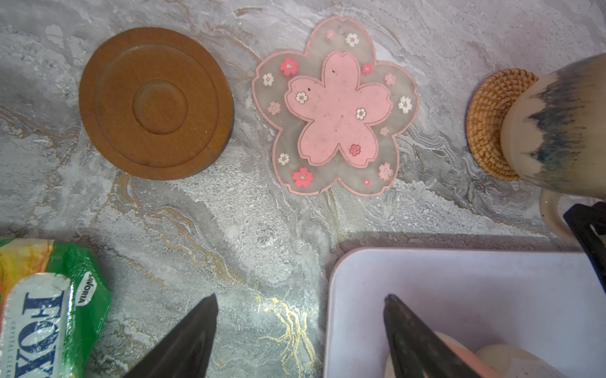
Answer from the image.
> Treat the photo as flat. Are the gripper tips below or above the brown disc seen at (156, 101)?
below
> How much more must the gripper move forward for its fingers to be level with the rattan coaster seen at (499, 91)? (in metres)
0.170 metres
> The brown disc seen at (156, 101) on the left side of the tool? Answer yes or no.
yes
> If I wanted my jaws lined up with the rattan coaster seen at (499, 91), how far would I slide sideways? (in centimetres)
right: 20.2 centimetres
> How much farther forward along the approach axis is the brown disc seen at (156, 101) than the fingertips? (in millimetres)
115 millimetres
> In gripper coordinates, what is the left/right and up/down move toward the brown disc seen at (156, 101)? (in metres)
left: 0.113 metres, then up: 0.068 metres
